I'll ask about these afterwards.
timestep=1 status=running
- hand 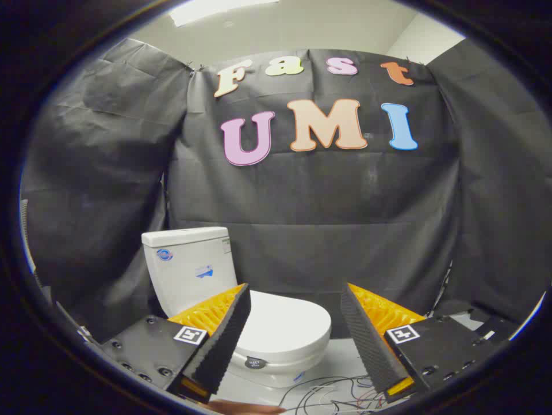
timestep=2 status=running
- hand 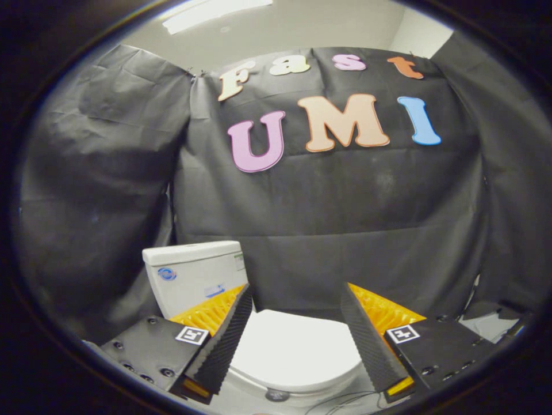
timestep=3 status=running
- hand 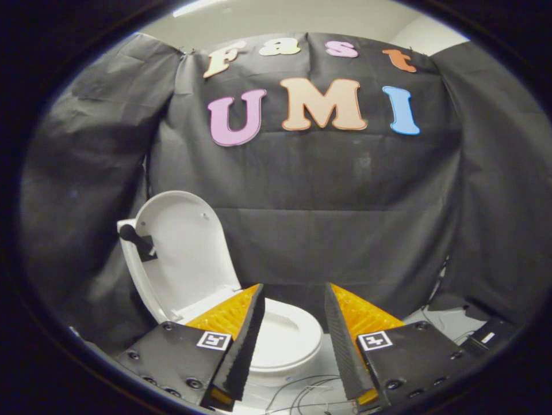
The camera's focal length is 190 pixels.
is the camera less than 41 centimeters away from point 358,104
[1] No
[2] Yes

[1]

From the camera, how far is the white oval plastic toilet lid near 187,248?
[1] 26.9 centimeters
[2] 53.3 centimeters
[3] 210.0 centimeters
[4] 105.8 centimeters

[2]

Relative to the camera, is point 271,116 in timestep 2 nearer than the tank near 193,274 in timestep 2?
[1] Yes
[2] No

[2]

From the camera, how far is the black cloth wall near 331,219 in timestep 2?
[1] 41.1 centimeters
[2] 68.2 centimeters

[2]

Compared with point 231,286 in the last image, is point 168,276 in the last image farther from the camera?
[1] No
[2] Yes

[1]

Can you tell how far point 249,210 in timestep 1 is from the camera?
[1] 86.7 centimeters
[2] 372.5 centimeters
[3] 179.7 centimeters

[1]

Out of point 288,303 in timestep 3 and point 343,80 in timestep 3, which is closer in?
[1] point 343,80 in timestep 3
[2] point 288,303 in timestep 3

[1]

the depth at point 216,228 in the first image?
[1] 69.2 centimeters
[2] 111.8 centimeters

[1]

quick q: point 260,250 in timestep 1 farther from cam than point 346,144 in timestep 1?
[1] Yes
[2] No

[1]

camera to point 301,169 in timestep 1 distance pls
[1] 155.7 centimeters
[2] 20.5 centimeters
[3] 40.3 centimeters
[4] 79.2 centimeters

[4]

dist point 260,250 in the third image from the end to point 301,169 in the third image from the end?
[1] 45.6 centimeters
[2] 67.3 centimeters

[1]

